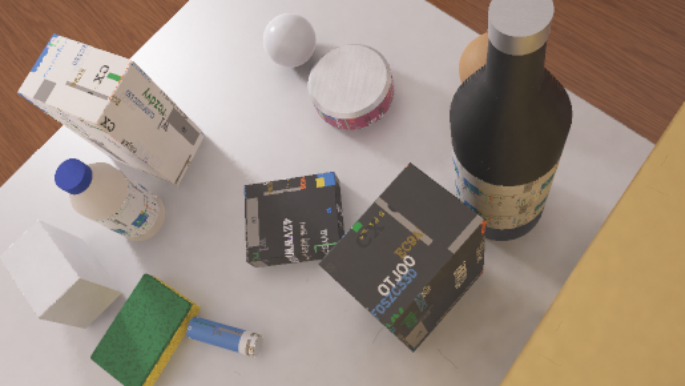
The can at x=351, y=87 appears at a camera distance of 61.3 cm.
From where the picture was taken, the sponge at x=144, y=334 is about 58.0 cm away.
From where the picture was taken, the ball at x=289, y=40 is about 62.6 cm away.
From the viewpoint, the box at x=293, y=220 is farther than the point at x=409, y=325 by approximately 14.1 cm.
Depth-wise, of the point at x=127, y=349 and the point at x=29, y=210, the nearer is the point at x=127, y=349.
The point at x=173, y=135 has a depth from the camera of 61.4 cm.
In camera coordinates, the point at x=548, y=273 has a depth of 55.6 cm.
